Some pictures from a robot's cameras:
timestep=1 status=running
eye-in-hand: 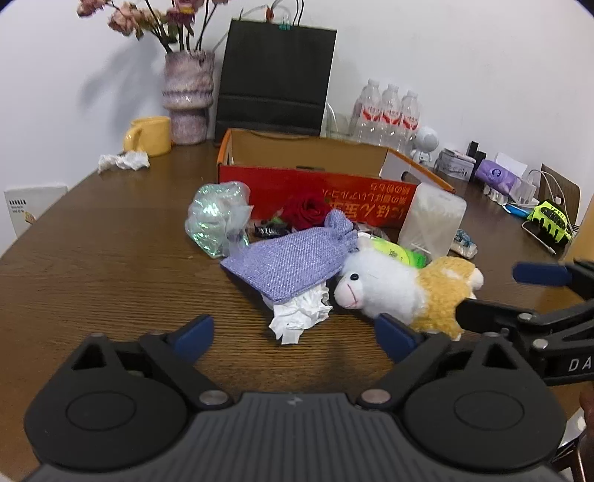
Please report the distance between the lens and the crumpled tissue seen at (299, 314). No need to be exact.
Approximately 189 mm
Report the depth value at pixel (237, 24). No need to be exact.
Approximately 474 mm
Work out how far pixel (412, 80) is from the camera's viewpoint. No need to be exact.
Approximately 673 mm
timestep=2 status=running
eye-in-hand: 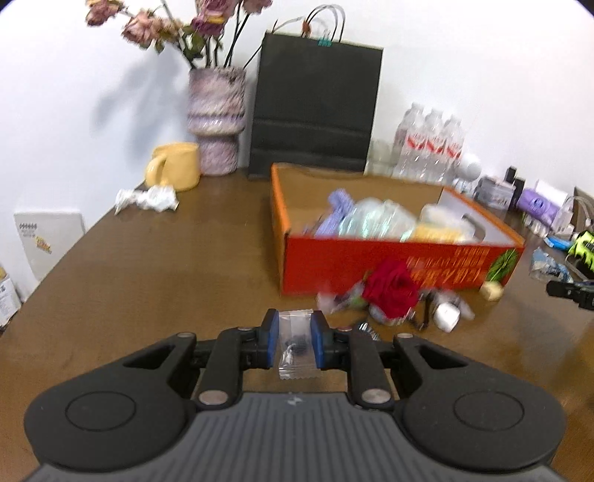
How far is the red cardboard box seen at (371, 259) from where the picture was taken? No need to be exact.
Approximately 254 mm
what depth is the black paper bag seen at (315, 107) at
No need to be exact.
Approximately 524 mm
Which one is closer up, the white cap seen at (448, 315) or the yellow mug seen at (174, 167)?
The white cap
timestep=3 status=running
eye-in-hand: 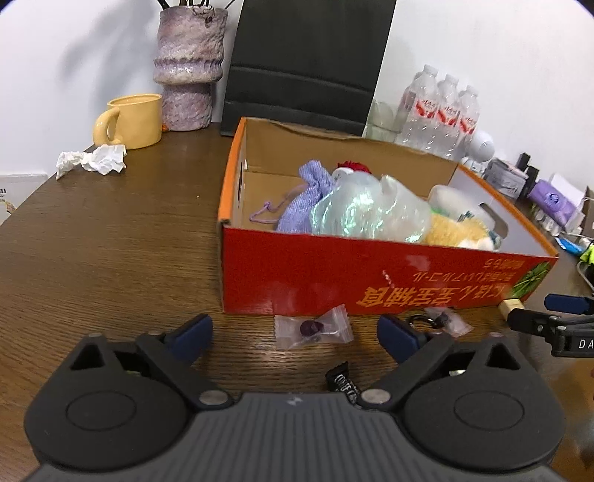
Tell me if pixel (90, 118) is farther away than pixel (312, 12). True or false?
True
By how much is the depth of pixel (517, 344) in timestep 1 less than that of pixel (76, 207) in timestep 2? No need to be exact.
600 mm
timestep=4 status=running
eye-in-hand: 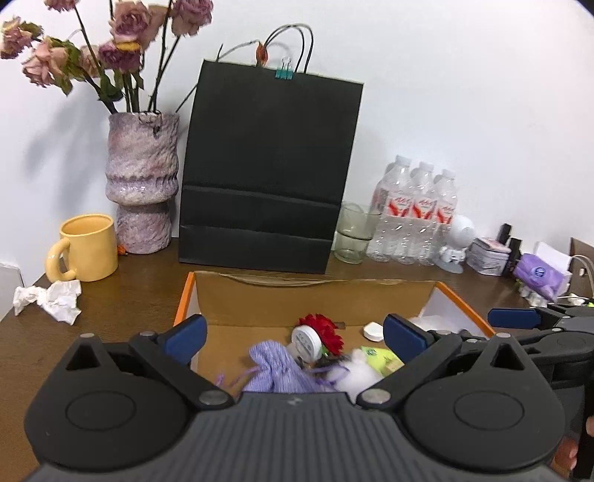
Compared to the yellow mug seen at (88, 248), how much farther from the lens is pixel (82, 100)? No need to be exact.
Approximately 77 mm
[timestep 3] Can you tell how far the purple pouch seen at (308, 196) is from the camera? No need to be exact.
Approximately 244 mm
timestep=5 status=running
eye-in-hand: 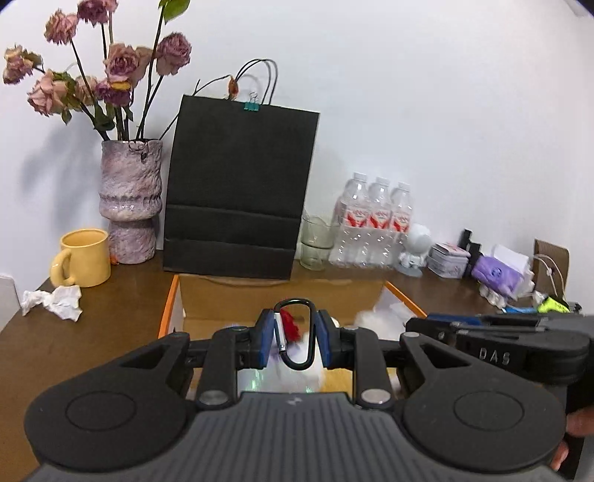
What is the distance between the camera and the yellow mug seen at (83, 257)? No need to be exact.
Approximately 358 mm
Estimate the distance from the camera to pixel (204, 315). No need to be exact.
Approximately 377 mm
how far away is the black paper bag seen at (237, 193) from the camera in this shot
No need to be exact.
Approximately 486 mm
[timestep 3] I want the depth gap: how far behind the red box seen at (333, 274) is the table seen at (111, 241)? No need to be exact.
Approximately 49 mm
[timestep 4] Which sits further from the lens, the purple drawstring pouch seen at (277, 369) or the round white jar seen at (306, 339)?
The round white jar
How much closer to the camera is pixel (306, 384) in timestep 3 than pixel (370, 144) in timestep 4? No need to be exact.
380 mm
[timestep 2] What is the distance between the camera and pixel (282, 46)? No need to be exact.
Approximately 457 mm
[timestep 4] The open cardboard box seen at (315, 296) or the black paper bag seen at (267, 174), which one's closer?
The open cardboard box
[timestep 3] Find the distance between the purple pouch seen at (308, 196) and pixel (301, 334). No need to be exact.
Approximately 126 mm
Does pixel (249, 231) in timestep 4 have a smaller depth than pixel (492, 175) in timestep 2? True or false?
True
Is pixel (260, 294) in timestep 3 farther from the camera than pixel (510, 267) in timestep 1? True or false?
False
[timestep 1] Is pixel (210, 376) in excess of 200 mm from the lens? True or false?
False
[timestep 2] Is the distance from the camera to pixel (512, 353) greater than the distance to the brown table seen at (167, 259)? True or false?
False
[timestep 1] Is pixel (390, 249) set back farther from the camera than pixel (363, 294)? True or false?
True
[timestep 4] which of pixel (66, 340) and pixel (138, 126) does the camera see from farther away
Pixel (138, 126)
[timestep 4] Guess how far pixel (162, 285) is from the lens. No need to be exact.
Approximately 369 mm
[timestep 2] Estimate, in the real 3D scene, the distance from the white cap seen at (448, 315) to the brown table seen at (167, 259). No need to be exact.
Approximately 317 mm
